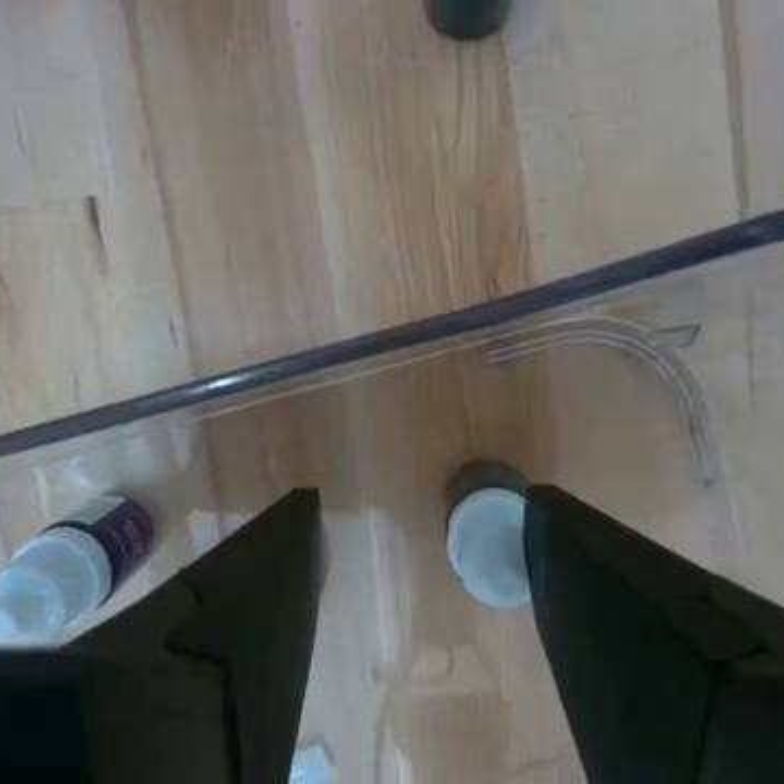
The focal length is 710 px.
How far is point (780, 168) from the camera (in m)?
0.148
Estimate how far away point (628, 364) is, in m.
0.154
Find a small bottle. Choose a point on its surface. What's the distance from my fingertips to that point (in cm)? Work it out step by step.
Where the fingertips would meet: pixel (430, 522), depth ≈ 11.0 cm
Small bottle: pixel (62, 576), depth ≈ 12.6 cm
Ahead = object depth - fingertip depth = 12.6 - 11.0 = 1.6 cm
Right of the fingertips ≈ -6.5 cm
Down from the fingertips ≈ 1.3 cm
Straight-line distance = √(ahead² + right² + down²) = √(1.6² + (-6.5)² + 1.3²) = 6.8 cm
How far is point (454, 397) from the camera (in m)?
0.157
